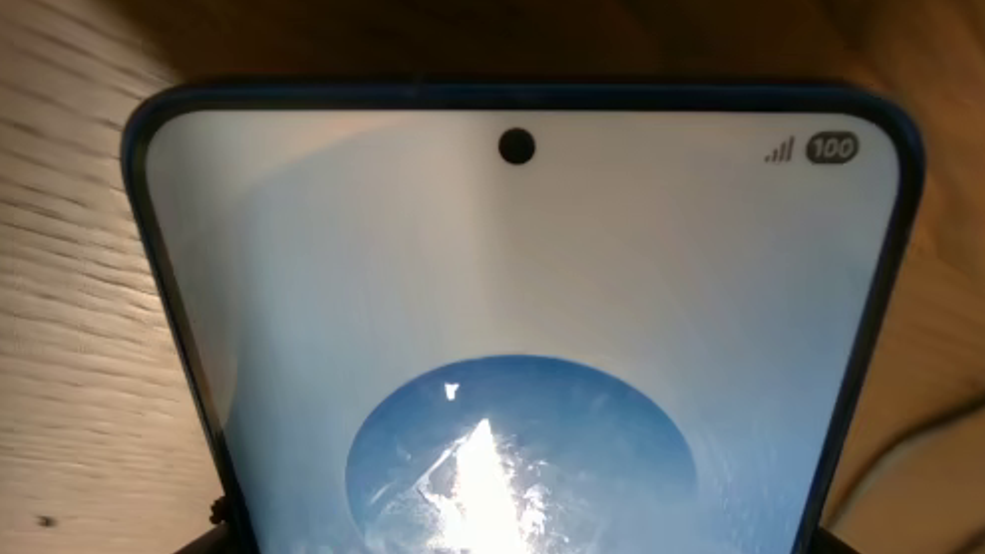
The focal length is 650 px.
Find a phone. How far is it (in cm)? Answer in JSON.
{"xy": [527, 289], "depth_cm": 6.6}
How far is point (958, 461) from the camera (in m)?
0.257
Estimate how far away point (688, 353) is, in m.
0.070
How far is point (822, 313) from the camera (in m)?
0.067
